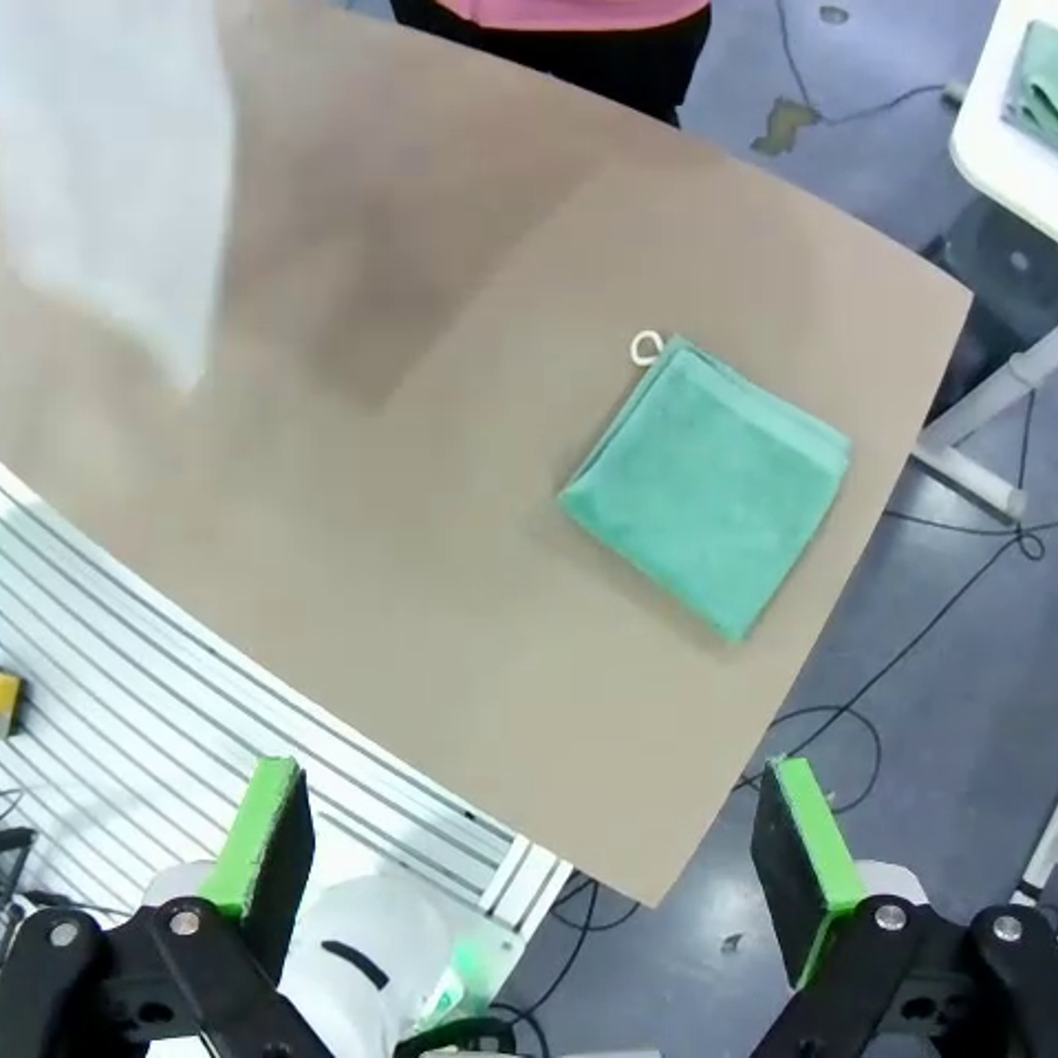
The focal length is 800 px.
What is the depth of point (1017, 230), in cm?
111.5
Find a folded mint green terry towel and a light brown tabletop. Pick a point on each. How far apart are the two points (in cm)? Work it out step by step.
Folded mint green terry towel: at (708, 488), depth ≈ 58.6 cm
Light brown tabletop: at (380, 483), depth ≈ 63.0 cm
Offset across the image ≈ 25.4 cm
Depth offset = 63.0 - 58.6 = 4.4 cm
Straight-line distance = sqrt(offset across the image^2 + depth offset^2) = sqrt(25.4^2 + 4.4^2) = 25.8 cm
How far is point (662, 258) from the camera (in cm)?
64.8
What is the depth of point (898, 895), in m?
0.09
